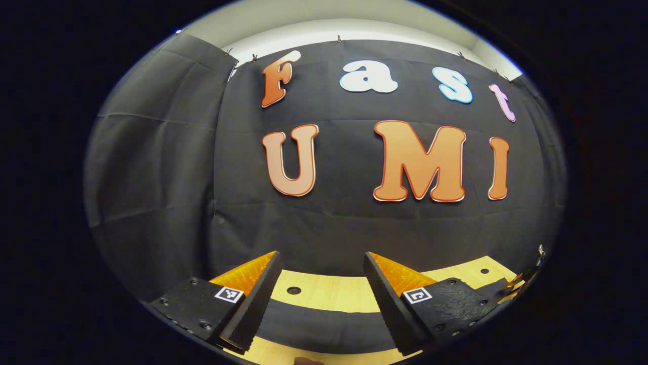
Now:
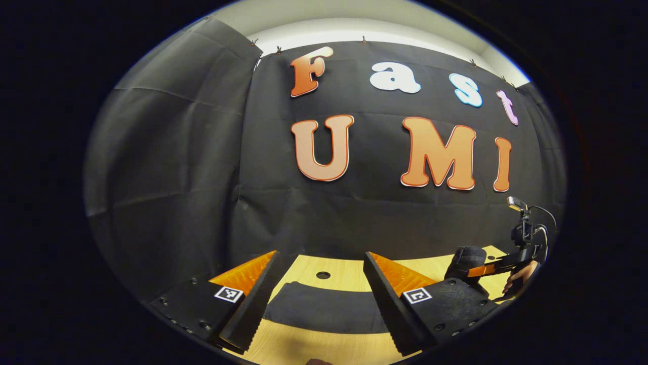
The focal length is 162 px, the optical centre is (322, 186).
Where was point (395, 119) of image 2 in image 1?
[367, 124]
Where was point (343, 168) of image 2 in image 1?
[311, 182]
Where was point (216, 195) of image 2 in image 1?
[192, 211]
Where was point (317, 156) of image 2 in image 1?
[286, 170]
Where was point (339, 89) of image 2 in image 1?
[308, 95]
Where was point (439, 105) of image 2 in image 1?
[420, 104]
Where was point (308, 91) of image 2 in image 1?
[277, 100]
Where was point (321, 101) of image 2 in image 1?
[290, 110]
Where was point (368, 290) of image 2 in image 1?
[337, 310]
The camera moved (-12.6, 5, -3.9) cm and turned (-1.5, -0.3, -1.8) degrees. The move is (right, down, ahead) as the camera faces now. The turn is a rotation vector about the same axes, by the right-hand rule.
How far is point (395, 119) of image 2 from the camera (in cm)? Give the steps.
Match in image 1: (367, 124)
Lens distortion: too large to triangulate
Depth ≈ 57.7 cm
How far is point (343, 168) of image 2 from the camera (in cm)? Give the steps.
Match in image 1: (311, 182)
Lens distortion: small
With the camera's turn undone = (311, 182) rotated by (1.5, 0.3, 1.8) degrees = (312, 177)
Parallax in x = 312 − 343 = -31 px
Pixels from centre = 312 − 322 = -10 px
Depth = (focal length × move right − pixels from centre × move ahead) / parallax = (162 × (-12.6) − (-10) × (-3.9)) / (-31) = (-2041.2 − 39) / (-31) = -2080.2 / (-31) = 67.1 cm
